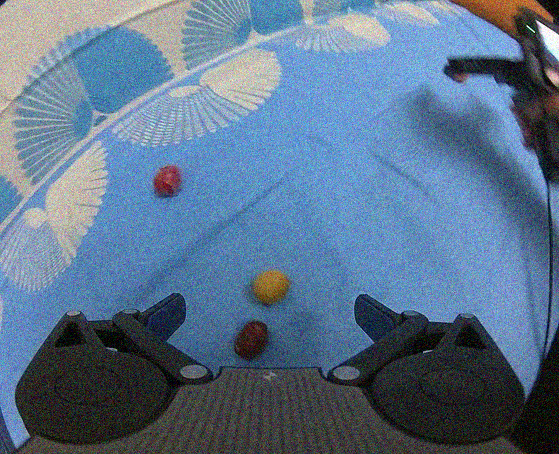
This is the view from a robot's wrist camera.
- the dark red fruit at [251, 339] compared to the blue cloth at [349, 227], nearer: the dark red fruit
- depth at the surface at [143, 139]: 29.6cm
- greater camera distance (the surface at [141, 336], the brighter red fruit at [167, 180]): the brighter red fruit at [167, 180]
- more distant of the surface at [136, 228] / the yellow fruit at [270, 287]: the surface at [136, 228]
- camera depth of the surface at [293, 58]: 33.7cm
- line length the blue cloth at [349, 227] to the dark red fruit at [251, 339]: 12.1cm
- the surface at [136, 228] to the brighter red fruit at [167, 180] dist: 6.0cm
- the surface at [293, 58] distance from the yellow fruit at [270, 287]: 34.5cm
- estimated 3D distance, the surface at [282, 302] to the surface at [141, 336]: 13.3cm
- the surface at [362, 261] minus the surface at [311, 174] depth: -4.1cm
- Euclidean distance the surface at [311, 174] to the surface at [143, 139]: 22.3cm
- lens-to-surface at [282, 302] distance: 19.6cm
